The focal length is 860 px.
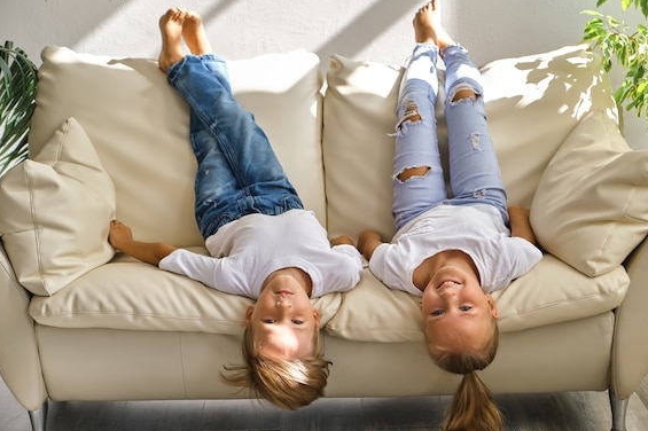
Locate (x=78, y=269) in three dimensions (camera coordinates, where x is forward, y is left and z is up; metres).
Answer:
(2.29, 0.65, -0.14)

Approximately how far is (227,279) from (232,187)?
449 mm

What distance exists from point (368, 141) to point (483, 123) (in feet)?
1.19

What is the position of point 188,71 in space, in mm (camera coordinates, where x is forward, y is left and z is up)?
(2669, 420, 446)

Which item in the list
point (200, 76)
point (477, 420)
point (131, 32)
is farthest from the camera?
point (131, 32)

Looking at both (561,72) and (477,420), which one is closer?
(477,420)

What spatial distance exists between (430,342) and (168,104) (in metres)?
1.16

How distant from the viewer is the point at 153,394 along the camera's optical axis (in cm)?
229

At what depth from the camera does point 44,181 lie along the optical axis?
7.35ft

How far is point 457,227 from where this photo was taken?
7.84 feet

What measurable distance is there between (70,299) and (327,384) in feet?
2.29

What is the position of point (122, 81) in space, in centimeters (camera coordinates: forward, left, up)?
(271, 63, 42)

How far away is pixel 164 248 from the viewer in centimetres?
241

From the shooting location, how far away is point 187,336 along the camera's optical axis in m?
2.24

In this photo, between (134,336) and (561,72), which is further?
(561,72)

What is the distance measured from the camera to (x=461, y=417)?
2.11m

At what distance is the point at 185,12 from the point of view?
9.40 feet

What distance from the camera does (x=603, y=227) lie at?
2.21 m

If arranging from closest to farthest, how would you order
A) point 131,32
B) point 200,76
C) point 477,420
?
point 477,420
point 200,76
point 131,32

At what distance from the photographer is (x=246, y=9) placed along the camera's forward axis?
10.3 ft

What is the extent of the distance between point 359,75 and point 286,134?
1.04ft

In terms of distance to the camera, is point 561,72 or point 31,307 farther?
point 561,72

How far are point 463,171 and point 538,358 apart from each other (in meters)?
0.62
